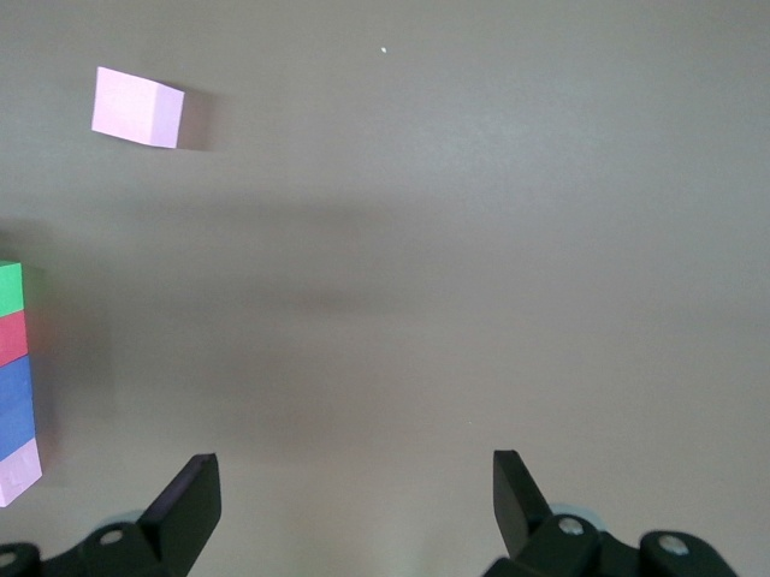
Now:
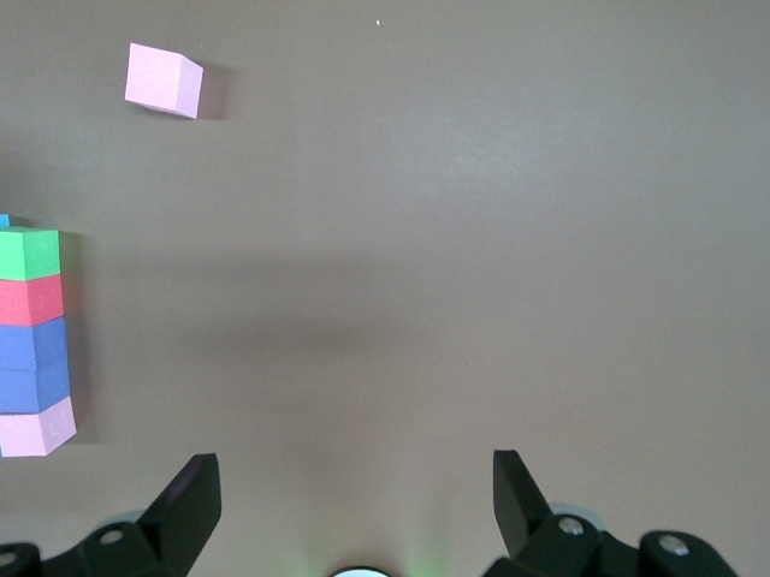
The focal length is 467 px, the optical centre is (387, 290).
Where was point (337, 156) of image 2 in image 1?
[332, 197]
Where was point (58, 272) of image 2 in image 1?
[21, 308]
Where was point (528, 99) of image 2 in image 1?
[548, 143]
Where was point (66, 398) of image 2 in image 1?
[31, 441]
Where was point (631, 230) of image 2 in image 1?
[651, 290]
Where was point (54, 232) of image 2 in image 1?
[17, 265]
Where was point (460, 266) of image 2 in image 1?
[463, 320]
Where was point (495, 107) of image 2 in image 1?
[510, 150]
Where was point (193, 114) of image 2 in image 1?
[171, 144]
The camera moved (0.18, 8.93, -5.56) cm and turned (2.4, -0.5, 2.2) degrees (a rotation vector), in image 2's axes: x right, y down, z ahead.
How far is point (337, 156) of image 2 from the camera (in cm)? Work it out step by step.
In image 1: (332, 197)
Lens distortion: small
Without the rotation = (332, 197) rotated by (-2.4, 0.5, -2.2) degrees = (333, 219)
Disparity in y = 219 - 156 = 63 px
Pixels from centre = 219 - 290 = -71 px
Depth = (focal length * move down - pixels from centre * move ahead) / disparity = (467 * 8.93 - (-71) * (-5.56)) / 63 = (4170.31 - 394.76) / 63 = 3775.55 / 63 = 59.9 cm
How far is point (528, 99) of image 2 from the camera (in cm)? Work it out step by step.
In image 1: (548, 143)
Lens distortion: small
Without the rotation = (548, 143) rotated by (-2.4, 0.5, -2.2) degrees = (545, 158)
Disparity in y = 158 - 99 = 59 px
Pixels from centre = 158 - 290 = -132 px
Depth = (focal length * move down - pixels from centre * move ahead) / disparity = (467 * 8.93 - (-132) * (-5.56)) / 59 = (4170.31 - 733.92) / 59 = 3436.39 / 59 = 58.2 cm
